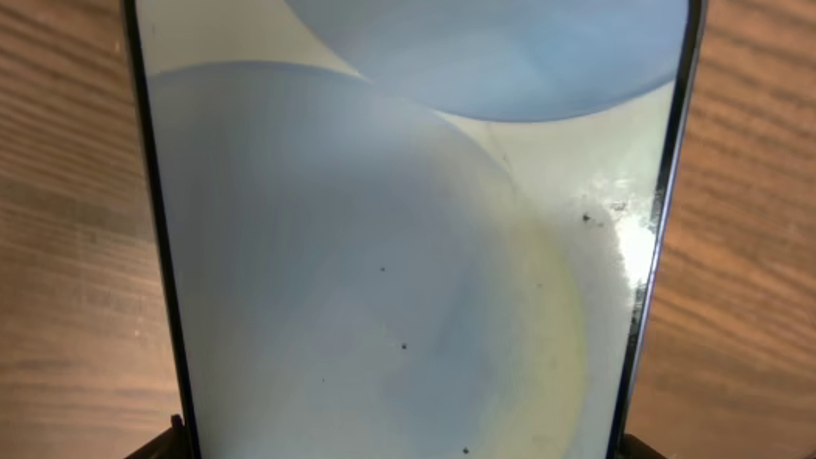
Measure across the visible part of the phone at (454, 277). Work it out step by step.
Physical size ≈ 7.5 cm
Edges: (163, 277), (652, 277)
Apparent size = 652 − 163 = 489 px
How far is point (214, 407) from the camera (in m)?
0.085
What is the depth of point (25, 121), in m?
0.154
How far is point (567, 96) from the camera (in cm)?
6.6
